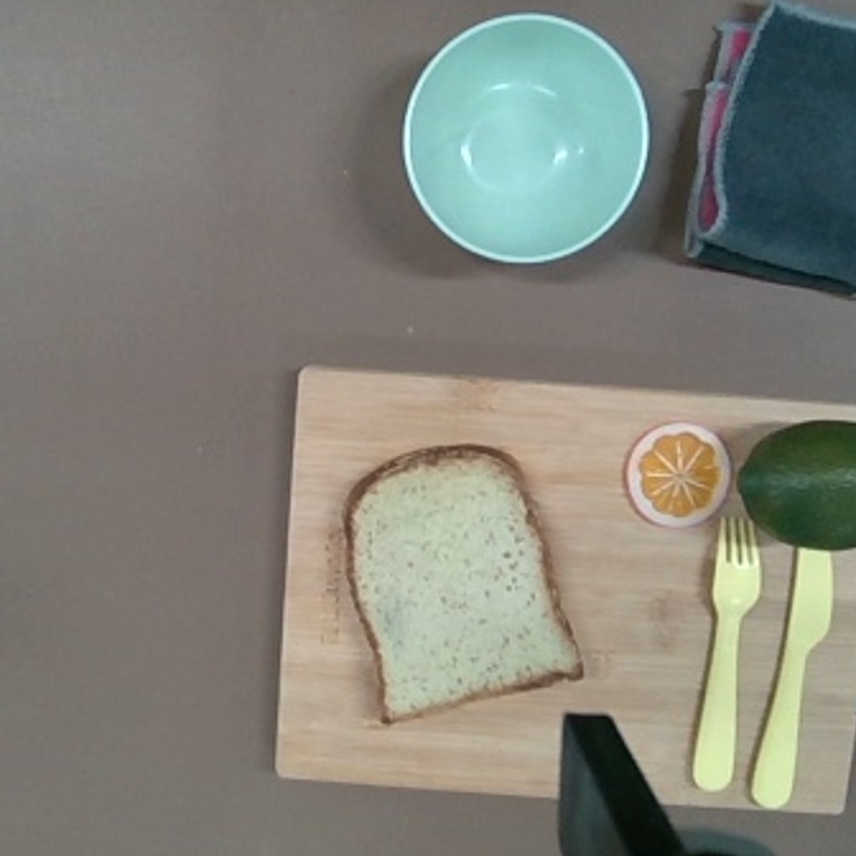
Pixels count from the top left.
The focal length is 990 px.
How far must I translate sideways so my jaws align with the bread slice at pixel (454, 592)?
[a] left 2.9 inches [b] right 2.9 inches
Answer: [b]
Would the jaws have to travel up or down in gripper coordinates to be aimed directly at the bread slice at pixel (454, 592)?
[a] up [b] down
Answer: [b]
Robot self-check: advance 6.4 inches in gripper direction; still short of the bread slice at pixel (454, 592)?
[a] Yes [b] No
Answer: [a]
